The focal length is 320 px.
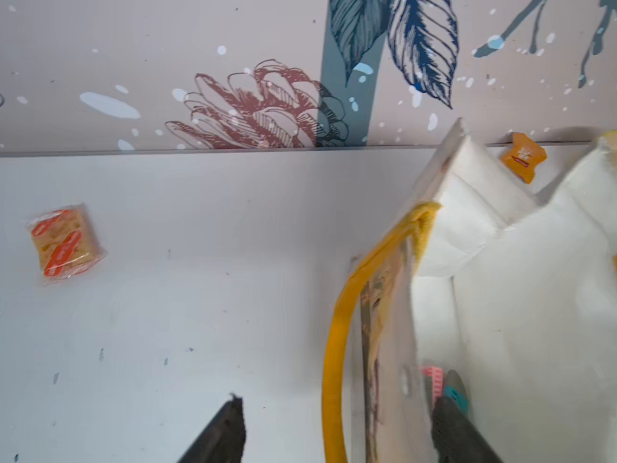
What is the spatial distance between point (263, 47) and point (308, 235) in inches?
9.08

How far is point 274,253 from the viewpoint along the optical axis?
408 millimetres

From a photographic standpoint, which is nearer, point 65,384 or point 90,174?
point 65,384

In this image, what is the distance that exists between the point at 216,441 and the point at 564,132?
0.760m

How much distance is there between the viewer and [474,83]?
483mm

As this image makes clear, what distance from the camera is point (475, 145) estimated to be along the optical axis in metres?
0.192

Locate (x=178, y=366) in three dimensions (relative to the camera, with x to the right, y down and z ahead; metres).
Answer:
(-0.132, 0.130, 0.339)

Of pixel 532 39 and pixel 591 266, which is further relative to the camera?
pixel 532 39

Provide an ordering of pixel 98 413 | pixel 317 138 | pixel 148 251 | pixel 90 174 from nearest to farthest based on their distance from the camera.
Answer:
1. pixel 98 413
2. pixel 148 251
3. pixel 90 174
4. pixel 317 138

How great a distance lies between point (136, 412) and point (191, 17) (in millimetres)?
393

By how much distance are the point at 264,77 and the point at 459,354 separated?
41.4 centimetres

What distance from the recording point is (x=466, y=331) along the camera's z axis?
0.361 m

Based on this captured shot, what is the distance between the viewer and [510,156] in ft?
1.667

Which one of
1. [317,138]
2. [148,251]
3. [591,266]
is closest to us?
[591,266]

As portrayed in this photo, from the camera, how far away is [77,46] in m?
0.378

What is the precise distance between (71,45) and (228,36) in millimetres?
169

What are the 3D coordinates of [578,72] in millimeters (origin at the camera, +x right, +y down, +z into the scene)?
(439, -242, 481)

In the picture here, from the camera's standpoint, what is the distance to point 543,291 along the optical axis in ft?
0.810

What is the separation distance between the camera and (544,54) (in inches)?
17.89

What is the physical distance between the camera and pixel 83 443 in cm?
30.4

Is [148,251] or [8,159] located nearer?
[148,251]

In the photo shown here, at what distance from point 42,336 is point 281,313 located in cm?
23.9

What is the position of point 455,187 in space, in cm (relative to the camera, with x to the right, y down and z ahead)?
(10.0, -2.8, 20.7)
